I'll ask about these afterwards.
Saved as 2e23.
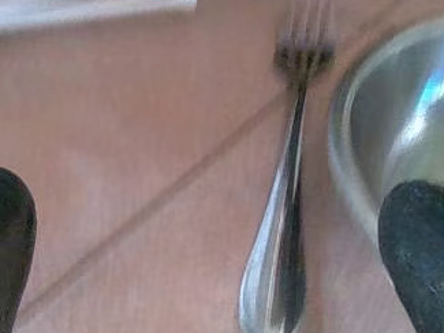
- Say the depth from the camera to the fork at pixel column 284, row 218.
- Relative to the camera, the fork at pixel column 284, row 218 sits at a depth of 6.5 inches.
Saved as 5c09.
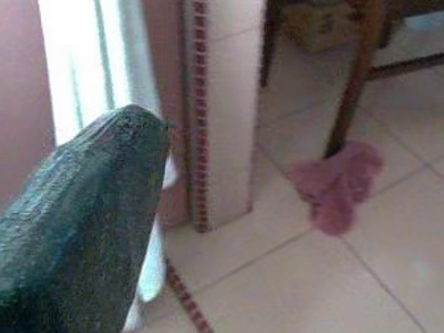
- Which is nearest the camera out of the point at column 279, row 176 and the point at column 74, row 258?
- Weighing the point at column 279, row 176 against the point at column 74, row 258 for camera distance, the nearer is the point at column 74, row 258.
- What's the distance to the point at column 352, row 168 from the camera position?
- The point at column 352, row 168 sits 42.6 inches from the camera.
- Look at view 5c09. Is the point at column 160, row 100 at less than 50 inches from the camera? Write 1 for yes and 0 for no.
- 1
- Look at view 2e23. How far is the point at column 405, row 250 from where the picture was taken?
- The camera is separated from the point at column 405, row 250 by 3.7 inches.
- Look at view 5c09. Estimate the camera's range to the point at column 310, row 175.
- The camera is separated from the point at column 310, row 175 by 42.4 inches.
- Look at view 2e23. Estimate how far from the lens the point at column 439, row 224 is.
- Measured from the camera, the point at column 439, row 224 is 3.4 inches away.
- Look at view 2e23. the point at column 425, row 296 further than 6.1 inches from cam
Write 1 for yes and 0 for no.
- 0
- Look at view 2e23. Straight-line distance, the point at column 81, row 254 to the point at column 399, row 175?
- The distance from the point at column 81, row 254 to the point at column 399, row 175 is 3.9 inches.
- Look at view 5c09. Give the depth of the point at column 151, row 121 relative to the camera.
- The depth of the point at column 151, row 121 is 3.8 inches.
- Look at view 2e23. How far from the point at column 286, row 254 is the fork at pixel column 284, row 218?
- Measured in 3D, the distance from the fork at pixel column 284, row 218 to the point at column 286, row 254 is 0.5 inches.
